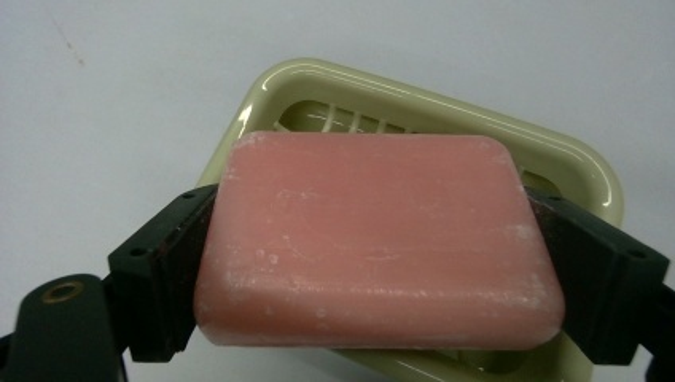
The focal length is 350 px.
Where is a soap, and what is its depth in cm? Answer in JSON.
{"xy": [376, 247], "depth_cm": 7.0}
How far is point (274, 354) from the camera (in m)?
0.12
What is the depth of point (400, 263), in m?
0.07
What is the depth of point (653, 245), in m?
0.12
